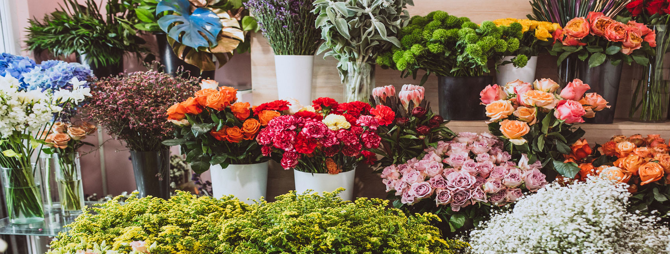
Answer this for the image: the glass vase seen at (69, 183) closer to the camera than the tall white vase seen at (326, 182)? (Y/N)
N
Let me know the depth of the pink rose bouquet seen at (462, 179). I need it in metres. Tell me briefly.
Around 1.33m.
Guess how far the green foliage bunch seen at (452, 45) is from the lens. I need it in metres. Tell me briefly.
That's 1.48m.
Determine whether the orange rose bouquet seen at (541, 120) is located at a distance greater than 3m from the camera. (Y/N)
N
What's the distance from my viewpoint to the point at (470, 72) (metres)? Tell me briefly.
Roughly 1.53m from the viewpoint.
